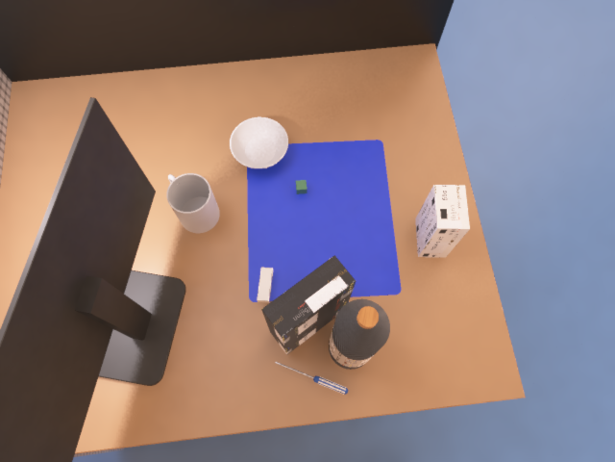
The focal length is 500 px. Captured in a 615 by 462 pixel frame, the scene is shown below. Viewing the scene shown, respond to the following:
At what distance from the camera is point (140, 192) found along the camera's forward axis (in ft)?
3.077

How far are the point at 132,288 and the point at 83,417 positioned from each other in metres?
0.278

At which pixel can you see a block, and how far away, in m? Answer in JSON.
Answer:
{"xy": [265, 285], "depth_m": 1.042}

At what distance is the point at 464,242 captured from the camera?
1098 millimetres

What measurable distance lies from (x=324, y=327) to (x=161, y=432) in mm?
369

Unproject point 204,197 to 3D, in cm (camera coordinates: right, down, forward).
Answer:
(-23.1, -7.4, 112.8)

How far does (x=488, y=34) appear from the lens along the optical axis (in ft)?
7.768

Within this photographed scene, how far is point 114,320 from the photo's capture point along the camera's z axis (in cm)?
85.0

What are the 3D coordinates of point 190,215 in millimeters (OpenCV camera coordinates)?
(-233, -32, 1006)

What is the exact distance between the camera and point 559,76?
2284 mm

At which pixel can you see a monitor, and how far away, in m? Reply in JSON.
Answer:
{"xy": [82, 305], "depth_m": 0.761}

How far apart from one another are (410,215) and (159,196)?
0.565 meters

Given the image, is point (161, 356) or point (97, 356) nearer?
point (97, 356)

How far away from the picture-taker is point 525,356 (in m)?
1.843

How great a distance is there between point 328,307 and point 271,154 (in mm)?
448

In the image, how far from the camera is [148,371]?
989mm

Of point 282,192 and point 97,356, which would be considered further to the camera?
point 282,192

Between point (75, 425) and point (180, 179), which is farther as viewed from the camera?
point (180, 179)

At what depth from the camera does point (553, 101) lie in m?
2.236
